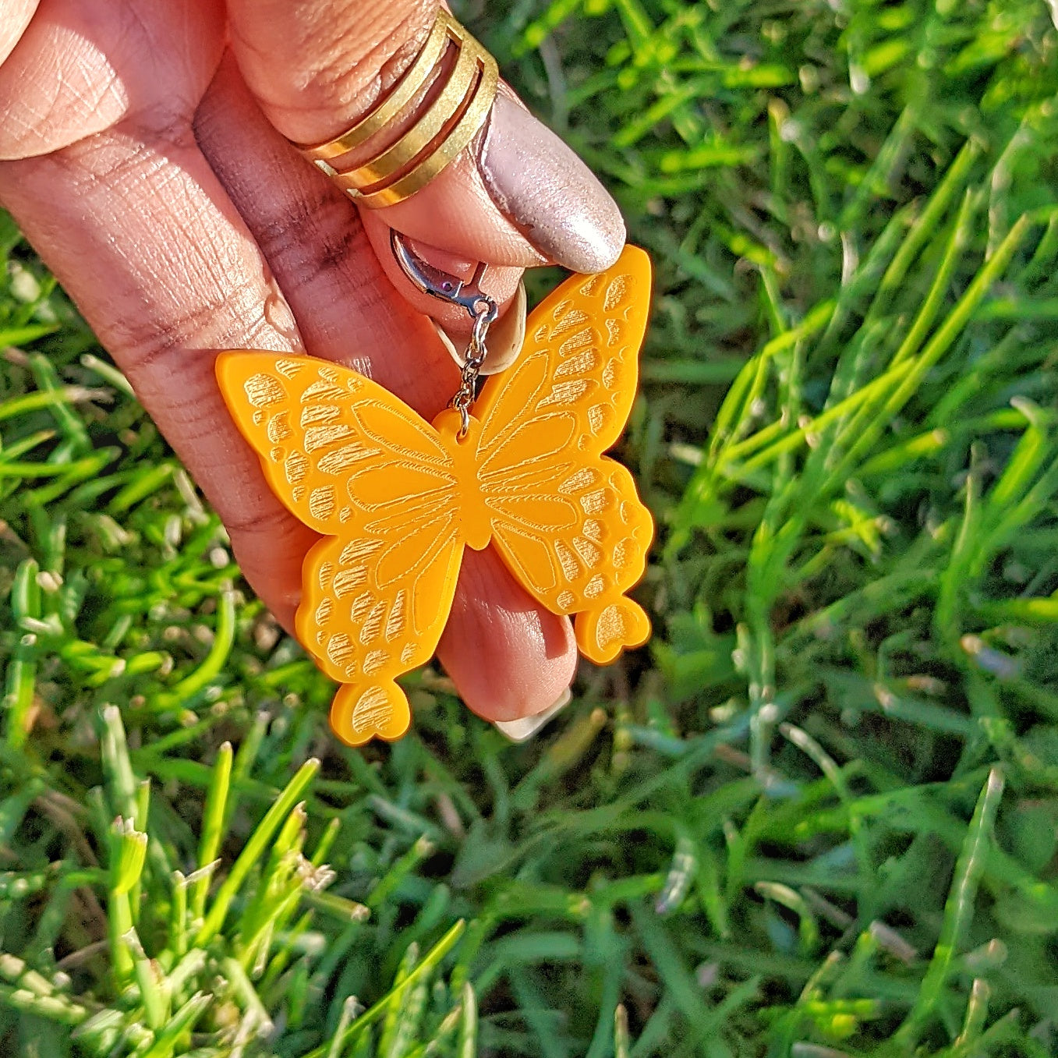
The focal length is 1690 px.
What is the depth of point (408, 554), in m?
0.191
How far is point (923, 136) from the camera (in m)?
0.211
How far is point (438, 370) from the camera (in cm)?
19.8
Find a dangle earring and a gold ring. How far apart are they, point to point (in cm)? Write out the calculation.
Dangle earring: pixel (458, 483), depth: about 19.1 cm
Gold ring: pixel (429, 126), depth: about 17.5 cm
Offset across the image: about 3.7 cm
Depth offset = 19.1 - 17.5 = 1.6 cm
Straight-line distance = sqrt(offset across the image^2 + depth offset^2) = sqrt(3.7^2 + 1.6^2) = 4.0 cm
